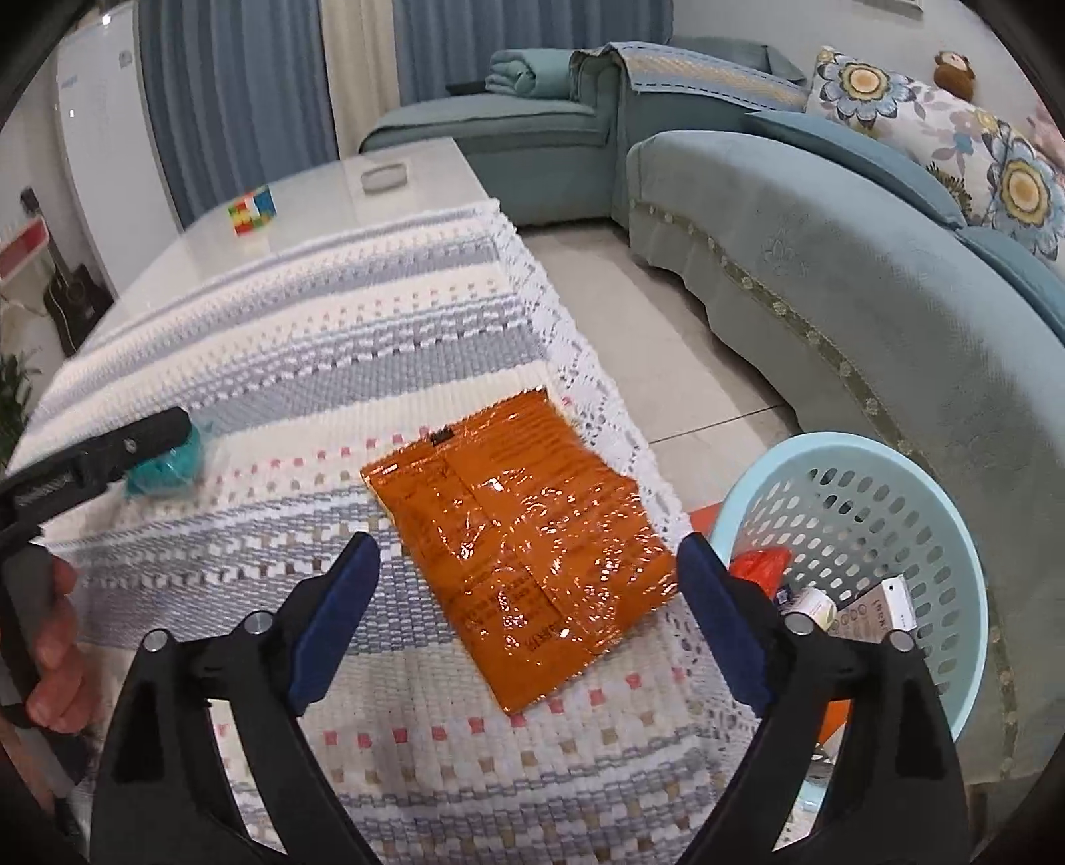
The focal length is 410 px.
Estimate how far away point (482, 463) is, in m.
0.155
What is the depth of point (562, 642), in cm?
11.3
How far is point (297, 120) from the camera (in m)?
1.312
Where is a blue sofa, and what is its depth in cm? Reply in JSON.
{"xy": [865, 267], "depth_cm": 39.9}
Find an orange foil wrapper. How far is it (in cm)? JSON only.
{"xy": [526, 559], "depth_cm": 12.8}
